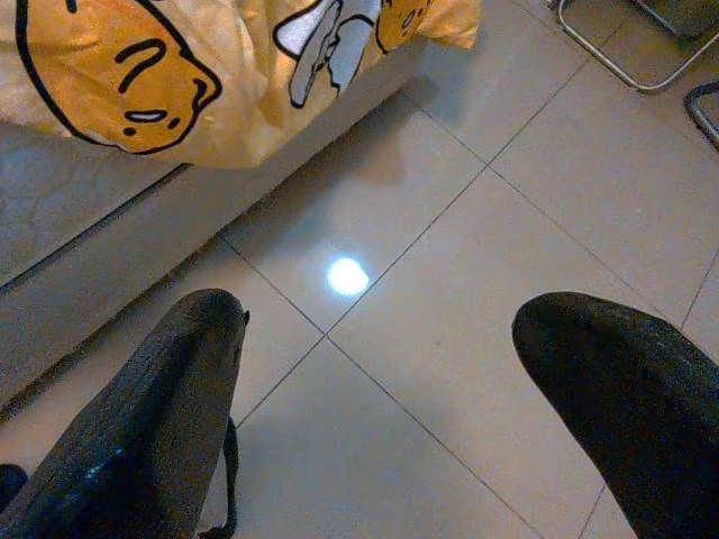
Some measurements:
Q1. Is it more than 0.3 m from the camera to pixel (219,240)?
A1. Yes.

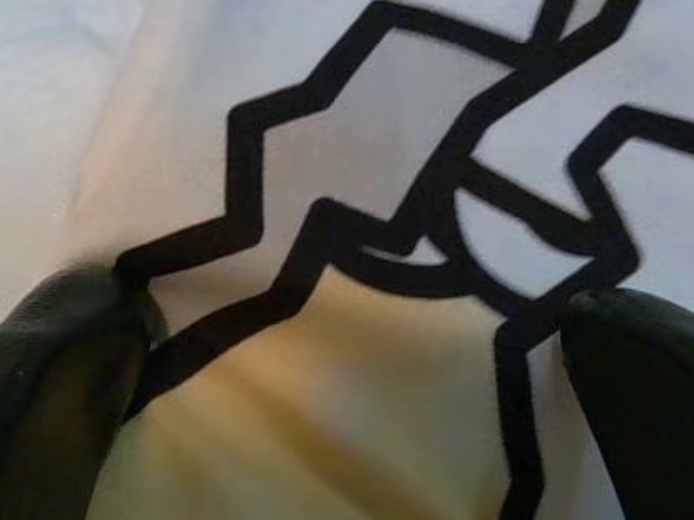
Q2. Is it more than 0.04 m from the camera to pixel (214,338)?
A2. Yes.

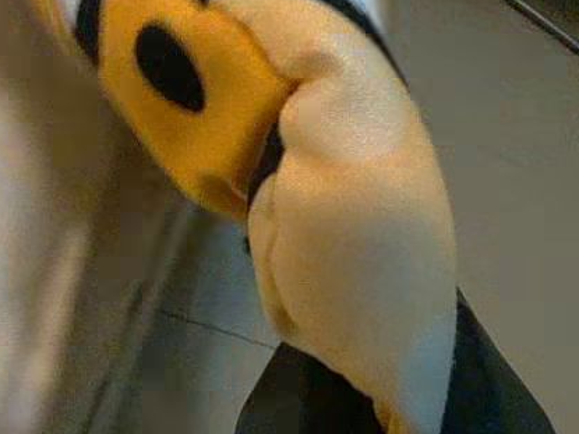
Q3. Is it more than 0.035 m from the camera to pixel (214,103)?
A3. Yes.

